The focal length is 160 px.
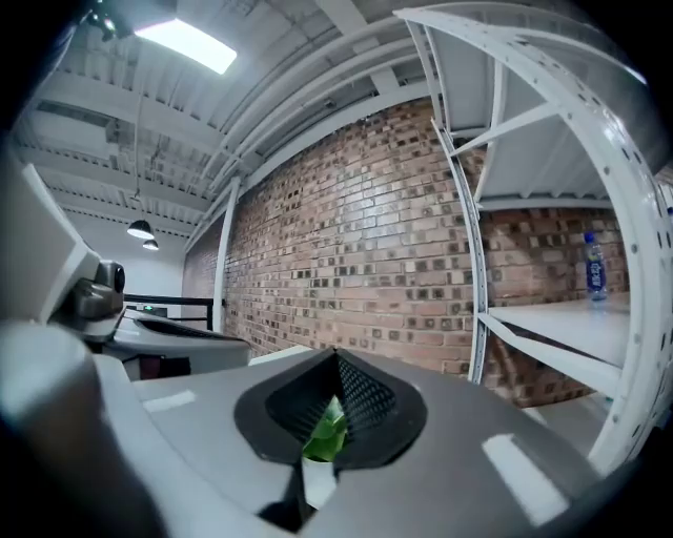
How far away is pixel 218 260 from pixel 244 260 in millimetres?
510

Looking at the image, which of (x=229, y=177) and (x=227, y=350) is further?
(x=229, y=177)

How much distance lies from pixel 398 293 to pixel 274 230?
3.441 ft

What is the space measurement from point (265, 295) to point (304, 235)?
1.901ft

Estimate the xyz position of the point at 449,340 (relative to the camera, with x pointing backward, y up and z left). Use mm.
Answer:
(-519, -283, -437)

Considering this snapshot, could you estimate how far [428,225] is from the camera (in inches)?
24.56

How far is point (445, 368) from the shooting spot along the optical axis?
1.655ft

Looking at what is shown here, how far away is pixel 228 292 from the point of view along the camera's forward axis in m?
1.618

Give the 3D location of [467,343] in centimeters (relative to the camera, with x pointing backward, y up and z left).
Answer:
(-47.9, -28.5, -49.6)

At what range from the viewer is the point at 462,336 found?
1.626 feet

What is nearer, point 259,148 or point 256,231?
point 256,231

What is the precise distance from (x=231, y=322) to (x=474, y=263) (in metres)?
2.045

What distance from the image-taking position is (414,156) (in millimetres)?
682

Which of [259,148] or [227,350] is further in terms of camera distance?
[259,148]

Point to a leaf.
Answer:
(325,433)

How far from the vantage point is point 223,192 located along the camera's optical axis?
2.003m

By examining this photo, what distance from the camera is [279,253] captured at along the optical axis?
3.774 ft

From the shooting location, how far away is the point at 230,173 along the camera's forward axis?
185.8cm
